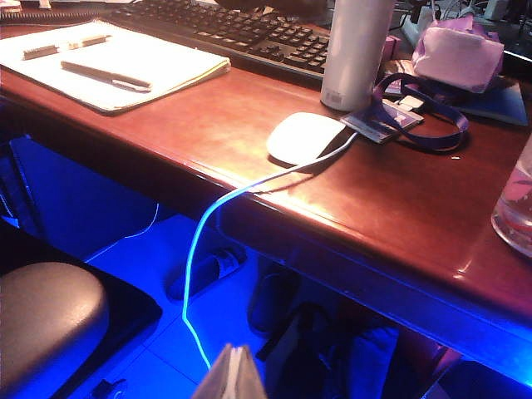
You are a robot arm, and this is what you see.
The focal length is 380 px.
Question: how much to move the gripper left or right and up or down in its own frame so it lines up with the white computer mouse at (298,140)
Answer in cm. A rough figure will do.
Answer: right 3; down 6

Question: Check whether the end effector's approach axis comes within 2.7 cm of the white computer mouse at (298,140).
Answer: No.

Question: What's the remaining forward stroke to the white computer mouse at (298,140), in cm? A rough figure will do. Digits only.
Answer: 31

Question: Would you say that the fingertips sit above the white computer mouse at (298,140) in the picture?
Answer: No.

